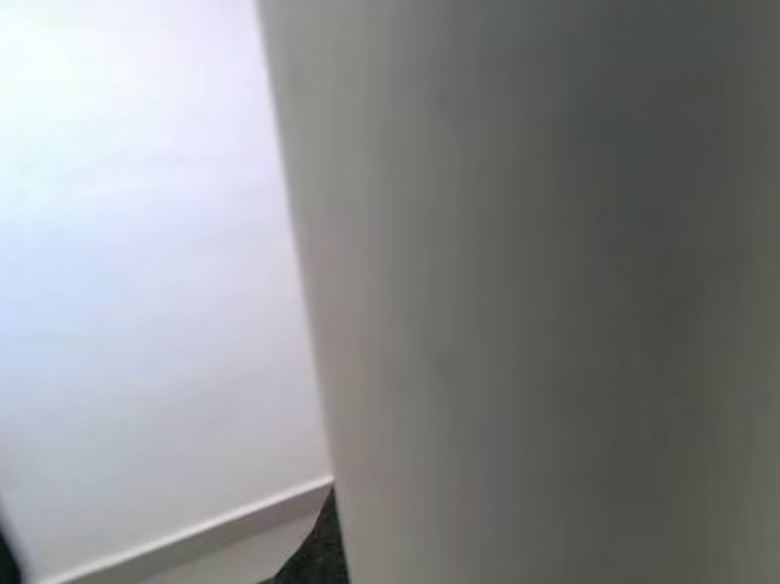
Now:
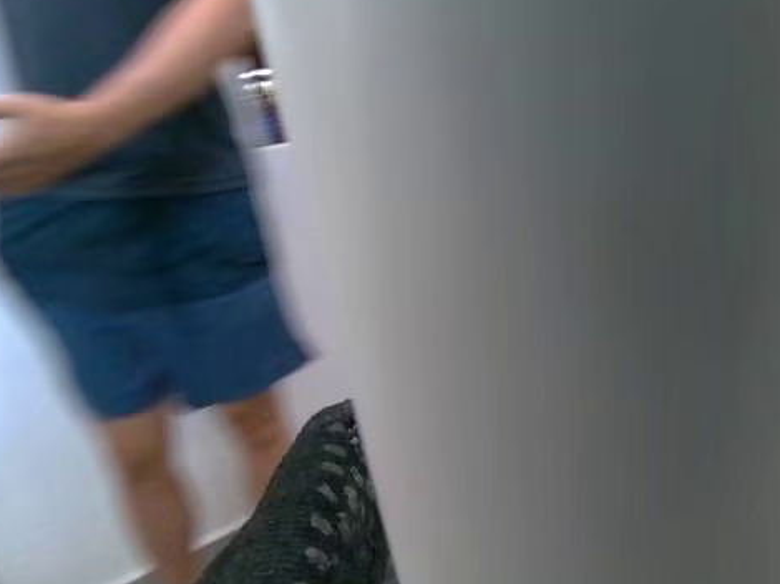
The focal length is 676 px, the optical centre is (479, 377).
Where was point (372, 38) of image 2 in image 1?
out of view
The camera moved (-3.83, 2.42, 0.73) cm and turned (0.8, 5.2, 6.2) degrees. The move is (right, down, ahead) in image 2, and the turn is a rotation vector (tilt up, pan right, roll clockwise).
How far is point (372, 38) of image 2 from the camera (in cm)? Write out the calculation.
Same point in image 1: out of view, so can't triangulate
Estimated depth ≈ 3.8 cm
